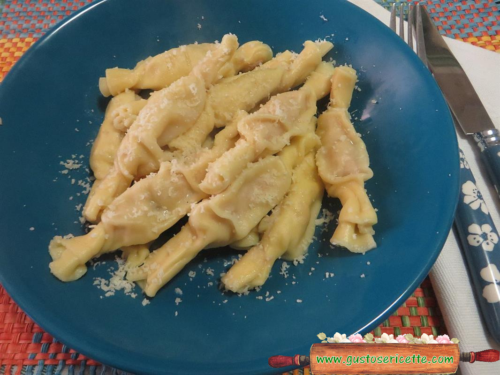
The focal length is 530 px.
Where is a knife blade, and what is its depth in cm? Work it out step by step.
Location: (453, 81)
Endpoints: (422, 8), (479, 130)
Apparent span = sqrt((479 - 422)^2 + (130 - 8)^2) = 135 px
Real span ≈ 8.4 cm
Distance = focal length * real span / apparent span = 530 * 8.4 / 135 = 33.0 cm
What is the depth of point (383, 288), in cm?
24.5
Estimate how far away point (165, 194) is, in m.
0.27
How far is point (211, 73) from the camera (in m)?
0.29
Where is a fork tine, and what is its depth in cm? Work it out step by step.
Location: (420, 35)
Endpoints: (417, 4), (425, 66)
Apparent span = sqrt((425 - 417)^2 + (66 - 4)^2) = 63 px
Real span ≈ 4.2 cm
Distance = focal length * real span / apparent span = 530 * 4.2 / 63 = 35.3 cm
